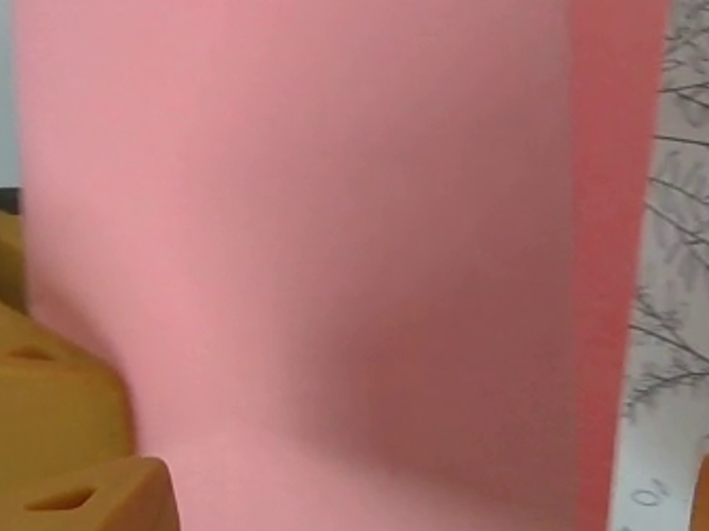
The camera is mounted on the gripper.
Depth of the sheet at (304, 110) from the viewer, in cm? Number only.
=> 9.2
what's the real distance the point at (328, 207) to the sheet at (304, 110)
In cm, please. Number only.
=> 1.1
Between the point at (328, 207) and the point at (648, 435), which is further from where the shot was taken?
=> point at (648, 435)
Would the point at (260, 245) be more than 4cm from the camera in this shot?
=> yep
Who's closer to the camera, the point at (136, 374) or the point at (366, 399)?
=> point at (366, 399)
Give me the depth of the point at (477, 445). In cm, please. Number only.
=> 9.0
